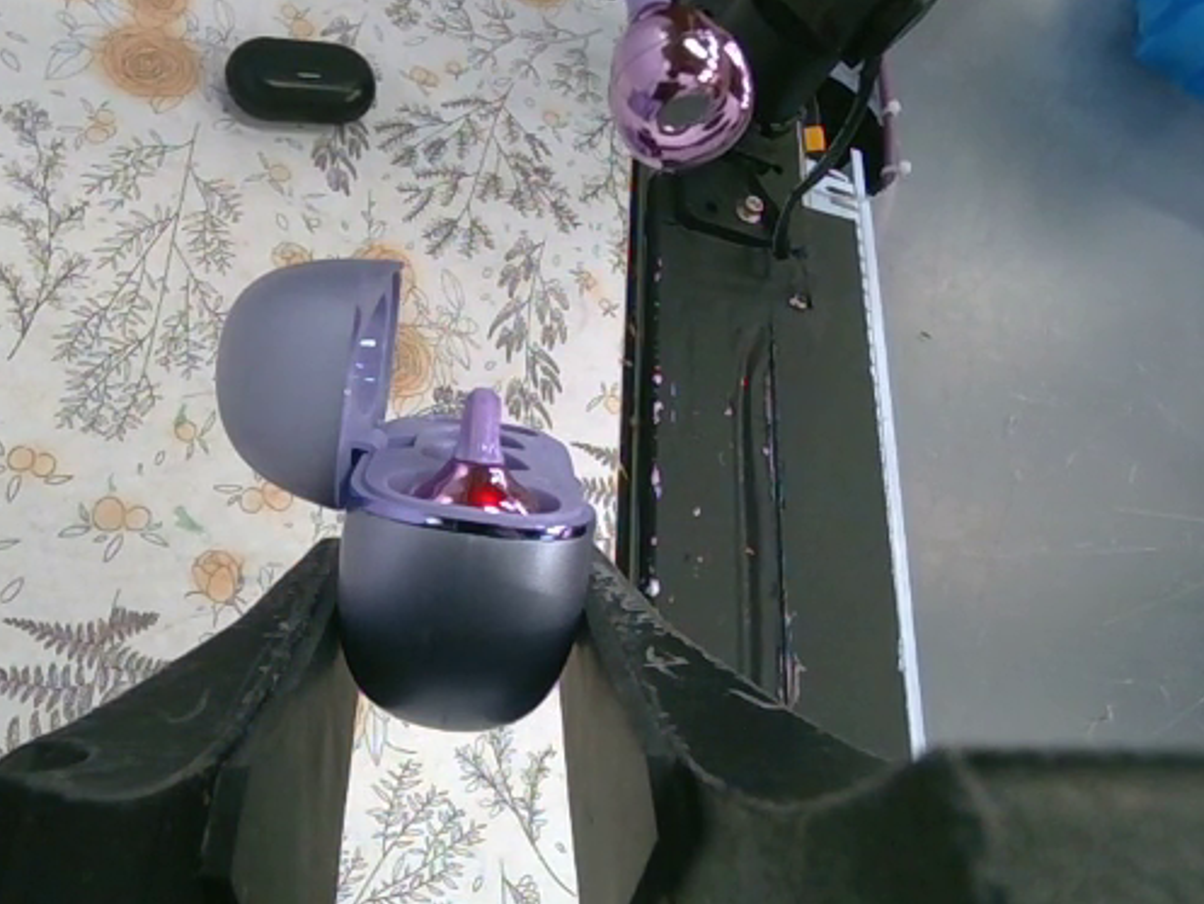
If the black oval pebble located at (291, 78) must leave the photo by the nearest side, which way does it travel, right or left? Left.
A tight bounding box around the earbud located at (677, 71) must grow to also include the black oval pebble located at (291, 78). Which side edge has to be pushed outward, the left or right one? Left.
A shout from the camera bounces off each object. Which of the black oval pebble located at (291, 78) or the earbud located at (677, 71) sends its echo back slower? The black oval pebble.
